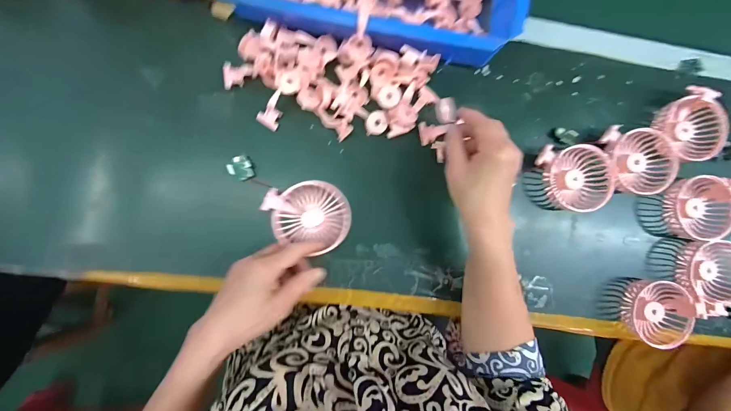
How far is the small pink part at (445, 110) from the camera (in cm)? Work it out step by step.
Endpoints: (445, 97), (445, 124)
Real size ~ 3.2 cm
Size in the image = 124 - 97 = 27 px
Focal length ~ 320 px
Depth = focal length * real size / size in the image = 320 * 3.2 / 27 = 37.9 cm
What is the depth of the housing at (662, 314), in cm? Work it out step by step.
Endpoints: (620, 313), (696, 313)
Real size ~ 10.6 cm
Size in the image = 696 - 620 = 76 px
Depth = focal length * real size / size in the image = 320 * 10.6 / 76 = 44.6 cm
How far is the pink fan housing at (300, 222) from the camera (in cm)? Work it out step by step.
Endpoints: (260, 209), (351, 209)
Real size ~ 11.5 cm
Size in the image = 351 - 260 = 91 px
Depth = focal length * real size / size in the image = 320 * 11.5 / 91 = 40.4 cm
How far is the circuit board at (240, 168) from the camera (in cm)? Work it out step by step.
Endpoints: (225, 168), (254, 168)
Real size ~ 3.7 cm
Size in the image = 254 - 225 = 29 px
Depth = focal length * real size / size in the image = 320 * 3.7 / 29 = 40.8 cm
